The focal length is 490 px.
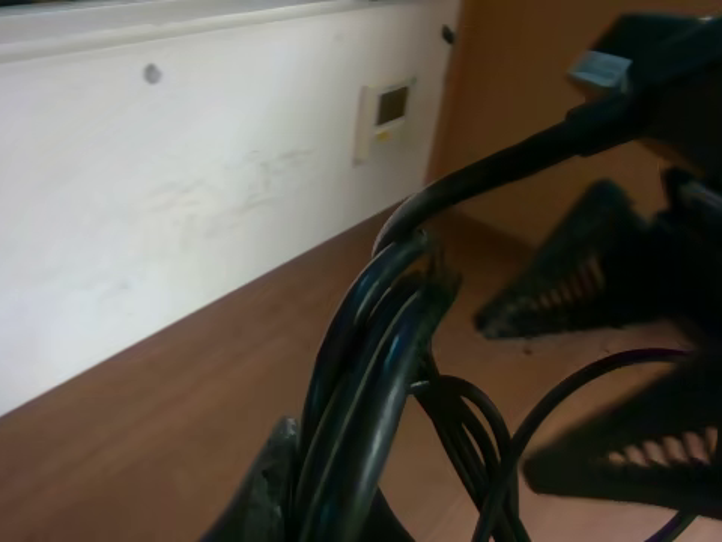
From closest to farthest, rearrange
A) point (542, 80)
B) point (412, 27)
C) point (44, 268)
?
point (44, 268)
point (412, 27)
point (542, 80)

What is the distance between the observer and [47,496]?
0.456 metres

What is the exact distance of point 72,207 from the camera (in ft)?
1.547

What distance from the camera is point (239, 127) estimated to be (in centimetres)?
59.2

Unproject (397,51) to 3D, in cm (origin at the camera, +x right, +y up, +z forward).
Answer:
(5.6, 33.9, 76.2)

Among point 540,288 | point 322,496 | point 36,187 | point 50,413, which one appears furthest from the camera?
point 50,413

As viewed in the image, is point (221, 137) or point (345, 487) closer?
point (345, 487)

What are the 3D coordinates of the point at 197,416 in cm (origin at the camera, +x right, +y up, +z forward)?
(-18.9, -16.8, 55.1)

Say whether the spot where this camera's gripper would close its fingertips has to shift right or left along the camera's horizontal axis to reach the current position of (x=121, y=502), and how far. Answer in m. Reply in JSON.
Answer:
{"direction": "left", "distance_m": 0.229}

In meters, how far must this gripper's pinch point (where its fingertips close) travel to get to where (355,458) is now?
0.026

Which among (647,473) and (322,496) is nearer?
(322,496)

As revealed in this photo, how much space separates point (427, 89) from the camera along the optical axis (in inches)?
34.58

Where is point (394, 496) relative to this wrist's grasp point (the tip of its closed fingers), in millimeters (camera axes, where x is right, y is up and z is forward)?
(43, -199, 412)

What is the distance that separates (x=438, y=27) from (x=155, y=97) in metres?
0.523

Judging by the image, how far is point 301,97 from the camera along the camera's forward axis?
0.649 metres

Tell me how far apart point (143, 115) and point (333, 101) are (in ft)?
0.966

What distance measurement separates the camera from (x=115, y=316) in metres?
0.576

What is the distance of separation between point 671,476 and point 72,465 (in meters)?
0.535

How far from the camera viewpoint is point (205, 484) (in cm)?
48.8

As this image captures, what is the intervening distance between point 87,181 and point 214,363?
268mm

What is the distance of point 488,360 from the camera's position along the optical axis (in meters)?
0.677

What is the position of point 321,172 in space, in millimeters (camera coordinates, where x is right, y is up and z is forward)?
(-63, 152, 754)

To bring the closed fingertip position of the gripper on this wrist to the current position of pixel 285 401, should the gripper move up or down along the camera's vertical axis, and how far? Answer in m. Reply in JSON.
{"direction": "down", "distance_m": 0.123}

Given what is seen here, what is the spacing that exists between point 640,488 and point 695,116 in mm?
101

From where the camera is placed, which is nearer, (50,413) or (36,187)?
(36,187)

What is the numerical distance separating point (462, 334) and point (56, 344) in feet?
1.716

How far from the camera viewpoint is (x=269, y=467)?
71mm
